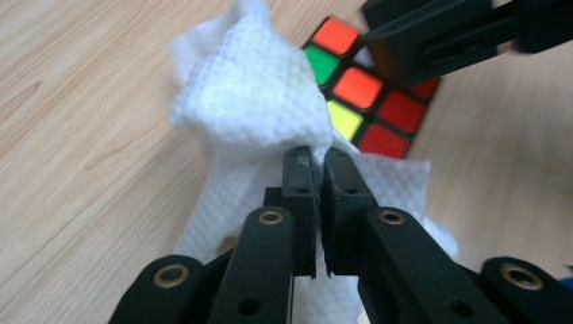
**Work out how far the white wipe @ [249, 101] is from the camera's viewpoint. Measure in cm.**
8.2 centimeters

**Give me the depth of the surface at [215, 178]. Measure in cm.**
10.4 centimeters

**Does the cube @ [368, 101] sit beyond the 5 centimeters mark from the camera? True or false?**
True

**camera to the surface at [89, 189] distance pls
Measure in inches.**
5.6 inches

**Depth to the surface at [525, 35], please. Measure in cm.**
8.6 centimeters

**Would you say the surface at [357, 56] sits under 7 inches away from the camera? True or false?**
True

